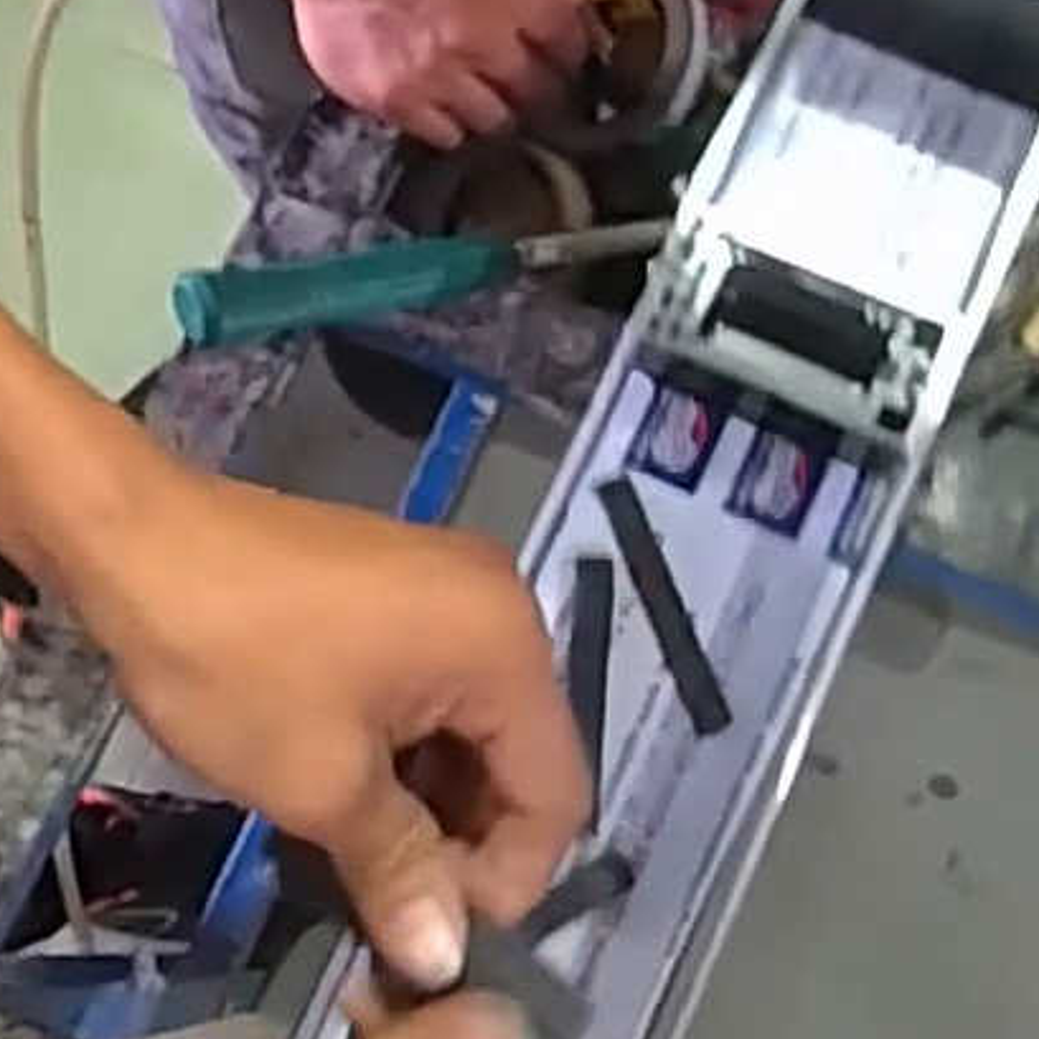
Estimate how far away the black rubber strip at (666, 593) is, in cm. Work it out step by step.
Edge pixels: (609, 480), (717, 735)
True size ≈ 9.8 cm
Size in pixels = √((717 − 609)² + (735 − 480)²) = 277 px
Focal length ≈ 1660 px
Depth = focal length × true size / size in pixels = 1660 × 9.8 / 277 = 58.7 cm
